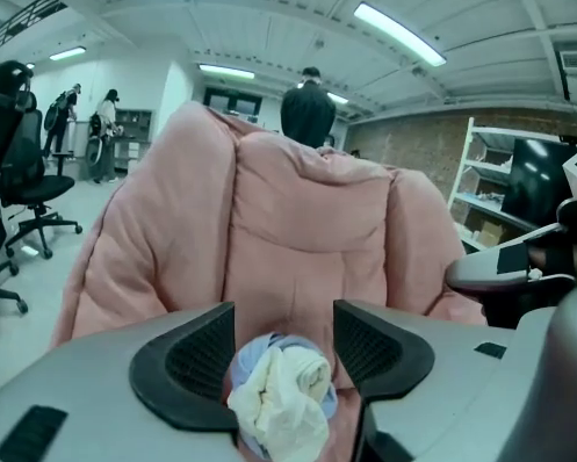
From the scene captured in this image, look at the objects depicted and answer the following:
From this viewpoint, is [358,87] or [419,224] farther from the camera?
[358,87]

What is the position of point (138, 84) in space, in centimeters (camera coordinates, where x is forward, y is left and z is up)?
(195.6, 277.5, 268.3)

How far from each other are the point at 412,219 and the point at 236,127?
434 mm

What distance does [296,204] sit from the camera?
12.17 inches

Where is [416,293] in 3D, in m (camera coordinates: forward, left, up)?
(0.311, -0.260, -0.131)

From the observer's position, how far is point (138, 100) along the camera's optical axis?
2094 mm

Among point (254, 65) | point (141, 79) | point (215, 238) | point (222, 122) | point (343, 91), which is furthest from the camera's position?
point (343, 91)

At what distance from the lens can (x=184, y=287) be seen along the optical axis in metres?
0.187

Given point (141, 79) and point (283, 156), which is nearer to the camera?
point (283, 156)

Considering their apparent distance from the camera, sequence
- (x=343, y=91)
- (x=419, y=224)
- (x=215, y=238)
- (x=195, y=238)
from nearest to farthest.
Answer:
1. (x=195, y=238)
2. (x=215, y=238)
3. (x=419, y=224)
4. (x=343, y=91)

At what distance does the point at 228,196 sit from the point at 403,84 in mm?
4150

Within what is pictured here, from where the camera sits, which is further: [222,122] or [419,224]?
[419,224]

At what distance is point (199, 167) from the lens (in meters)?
0.221

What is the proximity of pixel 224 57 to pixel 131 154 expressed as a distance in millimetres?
2864

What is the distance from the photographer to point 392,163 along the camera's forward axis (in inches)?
135.99

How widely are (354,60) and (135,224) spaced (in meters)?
3.852

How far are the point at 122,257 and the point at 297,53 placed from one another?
4.020 meters

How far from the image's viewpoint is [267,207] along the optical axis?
0.297 metres

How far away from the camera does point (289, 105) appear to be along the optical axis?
128.4cm

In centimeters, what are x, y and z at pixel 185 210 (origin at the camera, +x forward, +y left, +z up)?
(19.7, 12.8, 2.4)

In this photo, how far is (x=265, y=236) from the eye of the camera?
0.304 metres

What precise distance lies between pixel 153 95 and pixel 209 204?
3.881m

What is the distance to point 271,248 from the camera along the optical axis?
1.016ft
